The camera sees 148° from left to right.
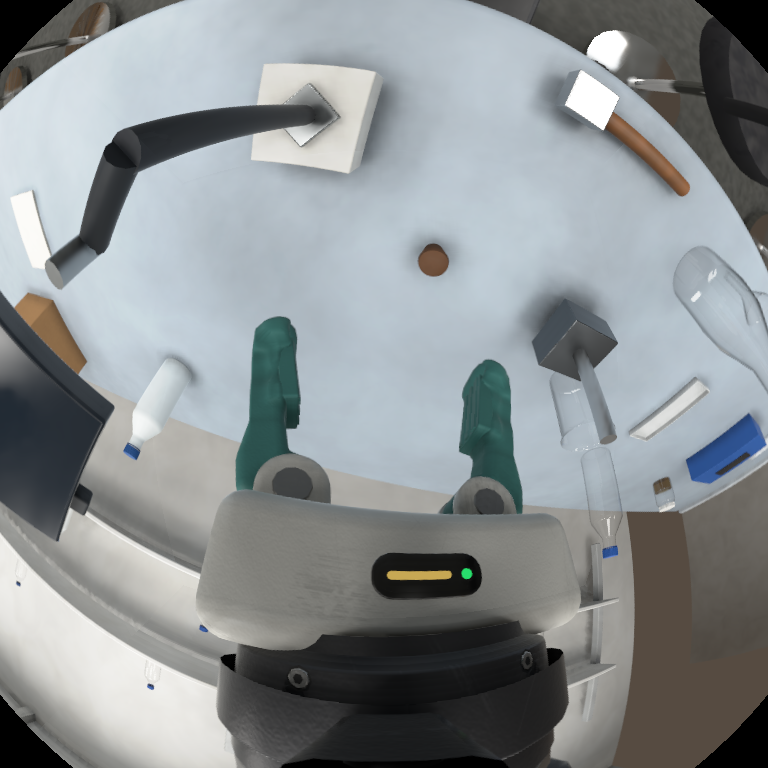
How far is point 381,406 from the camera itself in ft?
2.078

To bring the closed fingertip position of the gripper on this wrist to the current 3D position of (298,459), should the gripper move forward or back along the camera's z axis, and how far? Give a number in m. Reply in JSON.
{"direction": "back", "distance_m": 0.055}

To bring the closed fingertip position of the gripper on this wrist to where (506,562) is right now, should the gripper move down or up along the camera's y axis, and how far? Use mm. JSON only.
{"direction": "down", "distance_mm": 43}

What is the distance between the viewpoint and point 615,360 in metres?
0.430

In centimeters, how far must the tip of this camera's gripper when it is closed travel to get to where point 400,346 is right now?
37.4

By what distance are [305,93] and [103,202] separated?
0.217 metres

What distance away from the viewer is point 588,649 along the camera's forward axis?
1.151 meters

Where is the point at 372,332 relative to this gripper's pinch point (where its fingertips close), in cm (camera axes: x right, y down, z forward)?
(-1.9, -7.3, 35.4)

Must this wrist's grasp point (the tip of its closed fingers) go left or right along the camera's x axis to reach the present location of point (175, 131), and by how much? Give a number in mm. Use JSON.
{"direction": "left", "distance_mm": 88}

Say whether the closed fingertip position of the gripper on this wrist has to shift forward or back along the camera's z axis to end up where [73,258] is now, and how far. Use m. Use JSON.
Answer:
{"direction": "back", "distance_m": 0.048}

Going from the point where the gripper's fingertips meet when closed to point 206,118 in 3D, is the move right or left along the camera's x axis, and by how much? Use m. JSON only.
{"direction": "left", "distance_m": 0.086}

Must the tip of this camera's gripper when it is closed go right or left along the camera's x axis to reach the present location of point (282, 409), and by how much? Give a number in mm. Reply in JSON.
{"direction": "left", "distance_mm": 30}

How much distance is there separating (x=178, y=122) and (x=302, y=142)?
18.2 centimetres

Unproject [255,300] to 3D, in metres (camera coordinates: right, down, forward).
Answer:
(-0.214, -0.139, 0.451)

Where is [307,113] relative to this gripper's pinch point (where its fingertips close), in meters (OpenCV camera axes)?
(-0.066, -0.220, 0.051)

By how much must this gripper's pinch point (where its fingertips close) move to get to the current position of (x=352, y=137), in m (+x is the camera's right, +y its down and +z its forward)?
(-0.030, -0.217, 0.086)

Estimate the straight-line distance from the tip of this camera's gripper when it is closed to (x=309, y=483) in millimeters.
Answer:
70

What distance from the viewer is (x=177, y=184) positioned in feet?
0.945

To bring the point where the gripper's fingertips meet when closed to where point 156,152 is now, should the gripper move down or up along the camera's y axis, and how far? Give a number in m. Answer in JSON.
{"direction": "up", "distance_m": 0.081}
